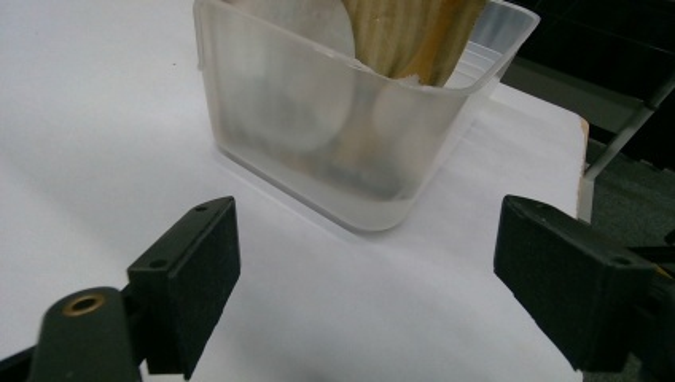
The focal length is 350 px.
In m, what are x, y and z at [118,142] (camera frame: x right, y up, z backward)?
(-0.132, 0.029, -0.209)

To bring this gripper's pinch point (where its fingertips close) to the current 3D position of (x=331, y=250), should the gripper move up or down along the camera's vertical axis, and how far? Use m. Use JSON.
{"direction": "down", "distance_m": 0.025}

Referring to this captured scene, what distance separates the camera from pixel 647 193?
166.9cm

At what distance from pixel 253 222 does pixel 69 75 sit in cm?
19.2

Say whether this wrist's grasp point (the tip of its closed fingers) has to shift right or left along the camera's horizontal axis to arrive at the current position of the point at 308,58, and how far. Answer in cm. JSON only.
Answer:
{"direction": "left", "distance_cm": 2.1}

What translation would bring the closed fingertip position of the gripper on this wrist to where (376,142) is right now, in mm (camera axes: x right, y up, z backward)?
(8, 27, -37)

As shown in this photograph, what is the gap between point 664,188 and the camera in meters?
1.740

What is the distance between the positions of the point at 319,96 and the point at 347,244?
8.0cm

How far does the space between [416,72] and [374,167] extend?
0.147ft

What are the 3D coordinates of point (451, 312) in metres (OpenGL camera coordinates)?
(0.056, -0.060, -0.168)

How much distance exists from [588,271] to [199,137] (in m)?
0.219

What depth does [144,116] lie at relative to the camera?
0.760 ft

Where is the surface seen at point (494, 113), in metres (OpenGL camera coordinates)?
(0.160, 0.078, -0.350)

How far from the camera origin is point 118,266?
0.151m

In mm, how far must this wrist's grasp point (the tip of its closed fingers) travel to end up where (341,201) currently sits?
70

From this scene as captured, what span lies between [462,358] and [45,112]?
10.87 inches

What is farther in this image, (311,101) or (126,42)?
(126,42)

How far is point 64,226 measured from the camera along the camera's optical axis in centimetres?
16.0

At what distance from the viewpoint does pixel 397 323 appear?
15.8 centimetres

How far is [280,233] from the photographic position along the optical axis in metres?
0.182

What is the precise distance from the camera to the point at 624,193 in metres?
1.626

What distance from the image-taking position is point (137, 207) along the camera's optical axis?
17.6cm

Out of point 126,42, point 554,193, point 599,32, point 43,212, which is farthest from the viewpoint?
point 599,32

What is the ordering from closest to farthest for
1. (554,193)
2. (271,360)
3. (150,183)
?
1. (271,360)
2. (150,183)
3. (554,193)

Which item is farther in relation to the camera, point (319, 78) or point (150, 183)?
point (150, 183)

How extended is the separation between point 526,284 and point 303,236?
4.71 inches

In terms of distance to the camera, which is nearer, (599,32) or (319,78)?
(319,78)
